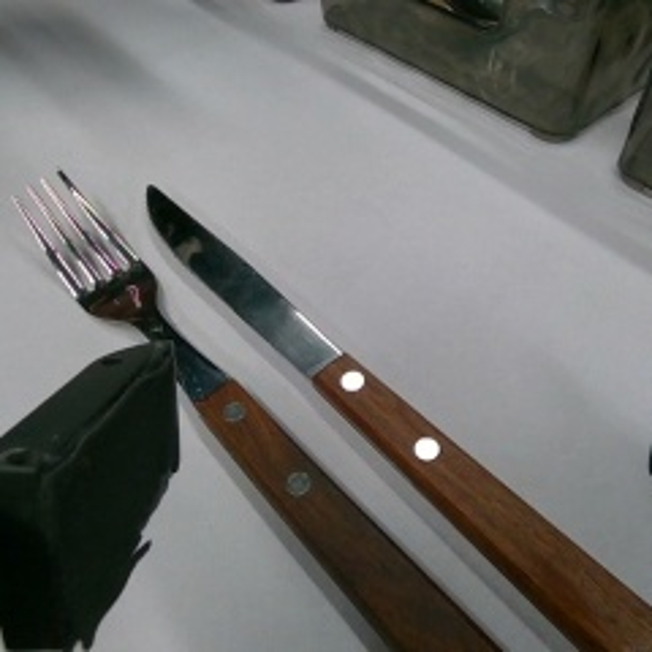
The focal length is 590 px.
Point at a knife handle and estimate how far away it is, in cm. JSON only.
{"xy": [577, 593], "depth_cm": 11.9}
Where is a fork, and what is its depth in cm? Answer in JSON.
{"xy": [406, 607], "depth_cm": 11.9}
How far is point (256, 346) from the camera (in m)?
0.173
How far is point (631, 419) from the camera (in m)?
0.152
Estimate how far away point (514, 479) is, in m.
0.144
